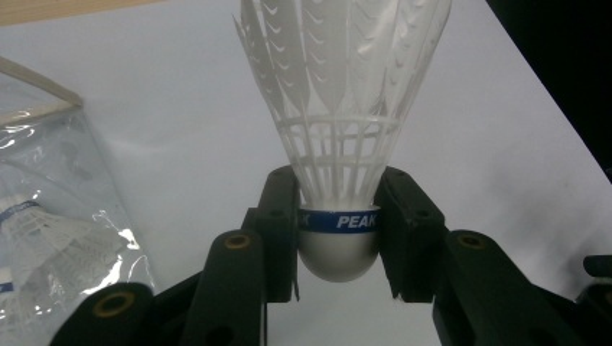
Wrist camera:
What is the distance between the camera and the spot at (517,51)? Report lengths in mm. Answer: 468 mm
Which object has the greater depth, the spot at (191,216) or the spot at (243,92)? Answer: the spot at (243,92)
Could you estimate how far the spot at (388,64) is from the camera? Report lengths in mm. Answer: 74 mm
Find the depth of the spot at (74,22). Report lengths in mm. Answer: 288 mm
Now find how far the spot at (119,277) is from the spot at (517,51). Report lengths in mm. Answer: 579 mm
